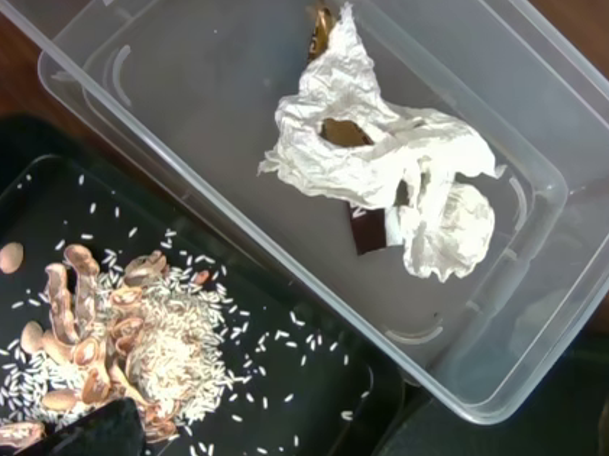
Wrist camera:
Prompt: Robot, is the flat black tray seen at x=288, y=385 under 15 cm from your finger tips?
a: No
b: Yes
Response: a: No

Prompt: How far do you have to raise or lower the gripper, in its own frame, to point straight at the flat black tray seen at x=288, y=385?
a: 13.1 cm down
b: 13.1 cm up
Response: a: 13.1 cm down

